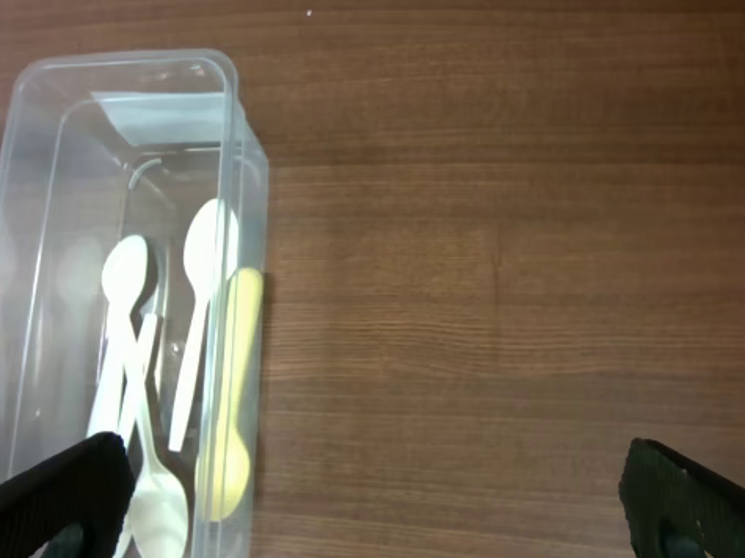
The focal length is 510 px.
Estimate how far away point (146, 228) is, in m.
0.370
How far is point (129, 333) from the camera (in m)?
0.347
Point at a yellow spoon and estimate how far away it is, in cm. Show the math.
Pixel: (231, 456)
Edge pixels: (220, 520), (237, 271)
Size in the image = √((237 - 220)² + (520 - 271)²) = 250 px
Actual size ≈ 15.3 cm
Depth = focal length × actual size / size in the image = 510 × 15.3 / 250 = 31.2 cm
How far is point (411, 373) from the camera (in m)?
0.332
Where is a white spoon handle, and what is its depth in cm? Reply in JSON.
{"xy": [182, 400], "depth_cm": 33.8}
